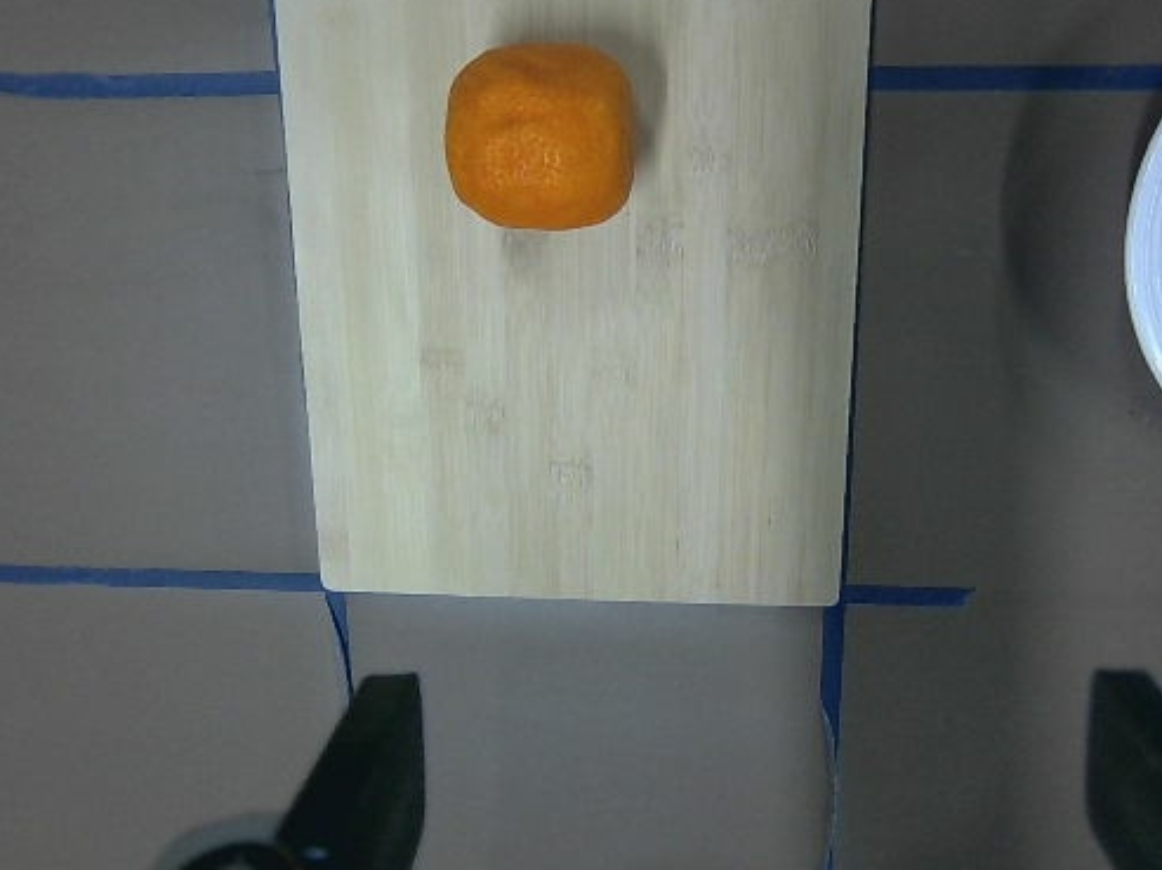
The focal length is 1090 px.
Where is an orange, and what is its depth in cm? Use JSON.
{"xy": [538, 114], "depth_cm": 38.8}
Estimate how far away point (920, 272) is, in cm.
47.0
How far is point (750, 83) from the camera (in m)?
0.446
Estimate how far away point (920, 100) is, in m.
0.451
